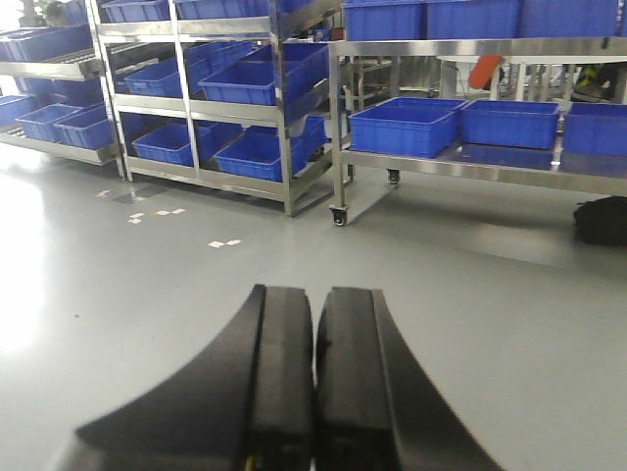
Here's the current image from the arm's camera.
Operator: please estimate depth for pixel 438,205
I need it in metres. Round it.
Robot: about 2.55 metres
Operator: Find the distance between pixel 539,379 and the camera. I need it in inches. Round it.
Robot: about 53 inches
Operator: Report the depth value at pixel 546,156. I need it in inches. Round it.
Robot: about 80 inches
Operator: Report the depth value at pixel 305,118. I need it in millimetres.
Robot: about 2819 millimetres
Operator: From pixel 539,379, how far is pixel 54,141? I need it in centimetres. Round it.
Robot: about 320 centimetres
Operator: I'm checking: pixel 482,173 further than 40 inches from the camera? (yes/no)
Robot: yes
